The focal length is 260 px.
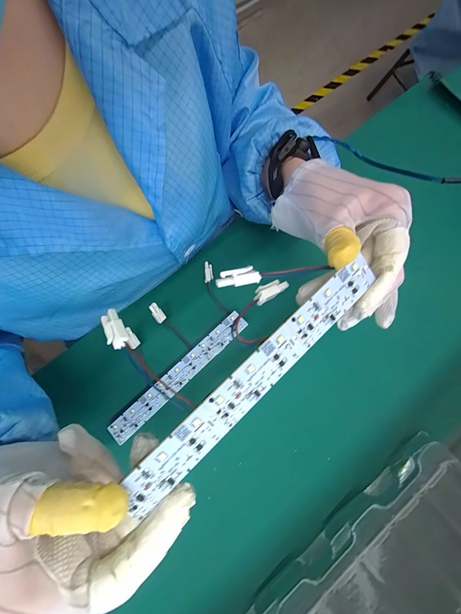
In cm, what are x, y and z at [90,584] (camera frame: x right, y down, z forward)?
(-6.3, 12.5, 11.6)

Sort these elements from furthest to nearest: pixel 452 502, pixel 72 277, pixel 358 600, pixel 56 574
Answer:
1. pixel 452 502
2. pixel 358 600
3. pixel 72 277
4. pixel 56 574

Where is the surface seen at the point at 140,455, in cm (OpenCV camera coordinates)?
(-5.1, 8.4, 14.6)

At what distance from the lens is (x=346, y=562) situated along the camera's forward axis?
0.803ft

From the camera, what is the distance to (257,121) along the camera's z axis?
12.50 inches

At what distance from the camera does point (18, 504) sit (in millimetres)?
112

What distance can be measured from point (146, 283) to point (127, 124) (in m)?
0.186

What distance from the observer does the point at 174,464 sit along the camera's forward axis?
136 millimetres

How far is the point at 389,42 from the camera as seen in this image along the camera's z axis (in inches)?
59.76

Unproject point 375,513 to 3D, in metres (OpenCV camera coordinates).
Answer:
(0.141, 0.201, 0.250)

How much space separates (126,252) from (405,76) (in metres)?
1.701

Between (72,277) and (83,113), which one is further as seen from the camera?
(72,277)

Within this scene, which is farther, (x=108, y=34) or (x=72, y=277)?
(x=72, y=277)

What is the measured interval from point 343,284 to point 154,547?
170mm

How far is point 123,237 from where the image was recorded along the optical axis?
19.6 cm

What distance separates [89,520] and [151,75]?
0.785 ft

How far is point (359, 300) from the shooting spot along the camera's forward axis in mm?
160

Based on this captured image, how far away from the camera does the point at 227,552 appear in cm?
41.2

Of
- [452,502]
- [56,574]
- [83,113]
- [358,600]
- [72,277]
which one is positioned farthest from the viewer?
[452,502]

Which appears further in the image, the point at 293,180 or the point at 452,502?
the point at 452,502

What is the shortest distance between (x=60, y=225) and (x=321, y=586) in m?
0.374

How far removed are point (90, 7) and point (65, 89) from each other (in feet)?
0.138

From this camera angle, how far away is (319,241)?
0.176 metres
